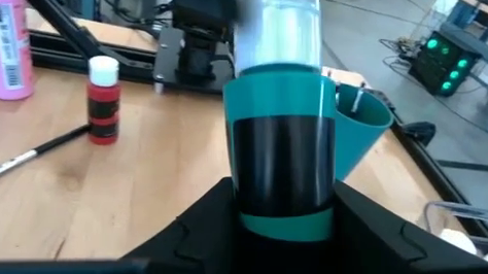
The width across the white cap at column 103, row 65 works out to 27 mm.
Measured from the camera, the teal cup at column 361, row 126 is 343 mm away.
Along the camera's viewing axis, the white cap at column 103, row 65 is 337 mm out.
